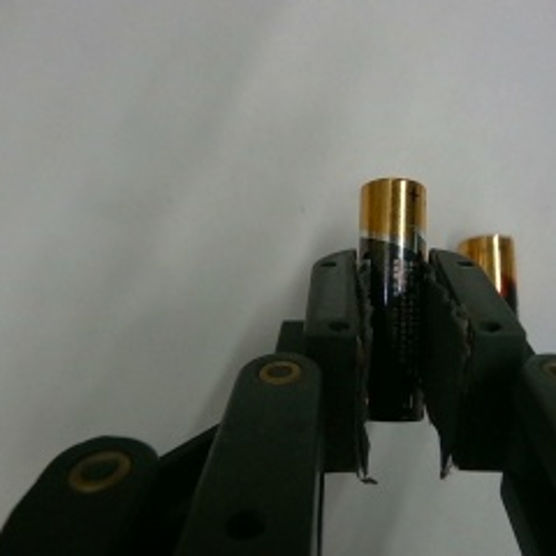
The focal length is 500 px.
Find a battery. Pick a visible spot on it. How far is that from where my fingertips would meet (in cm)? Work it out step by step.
Where the fingertips would meet: pixel (387, 311), depth ≈ 11.4 cm
Battery: pixel (394, 195), depth ≈ 9.4 cm
Ahead = object depth - fingertip depth = 9.4 - 11.4 = -2.0 cm
Right of the fingertips ≈ 0.0 cm
Down from the fingertips ≈ -2.3 cm
Distance = √(ahead² + right² + down²) = √((-2.0)² + 0.0² + (-2.3)²) = 3.0 cm
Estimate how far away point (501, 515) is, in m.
0.122
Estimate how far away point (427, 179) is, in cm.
14.3
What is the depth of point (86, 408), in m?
0.124
